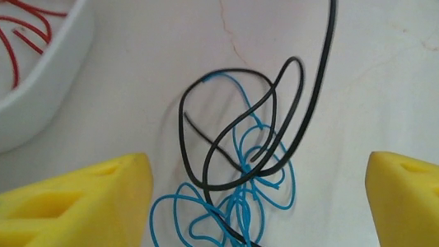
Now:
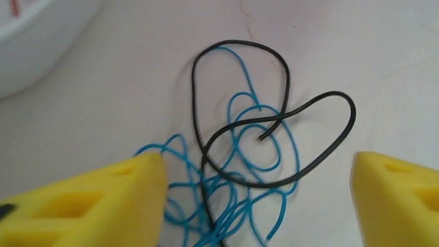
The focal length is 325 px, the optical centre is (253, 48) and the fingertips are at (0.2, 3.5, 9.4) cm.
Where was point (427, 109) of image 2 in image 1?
[398, 103]
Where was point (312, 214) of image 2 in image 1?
[312, 218]
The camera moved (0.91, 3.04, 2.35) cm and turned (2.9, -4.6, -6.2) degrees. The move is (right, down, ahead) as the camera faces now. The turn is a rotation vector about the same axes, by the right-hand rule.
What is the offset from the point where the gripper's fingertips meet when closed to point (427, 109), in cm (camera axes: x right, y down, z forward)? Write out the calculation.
Match in image 1: (398, 103)
Lens distortion: small
With the camera's turn undone = (398, 103) rotated by (-2.9, 4.6, 6.2) degrees = (424, 140)
Disparity in y = 140 − 109 = 31 px
Pixels from centre = 140 − 48 = 92 px
Depth = (focal length × move down − pixels from centre × move ahead) ÷ disparity = (325 × 3.04 − 92 × 2.35) ÷ 31 = (988 − 216.2) ÷ 31 = 771.8 ÷ 31 = 24.9 cm
Right of the camera ≈ 13.5 cm
Down from the camera ≈ 4.7 cm
From the fingertips = (right, down, depth) − fingertips = (13.5, 4.7, 24.9) − (0.2, 3.5, 9.4) = (13.3, 1.2, 15.5) cm
Is that point where the fingertips would close? no
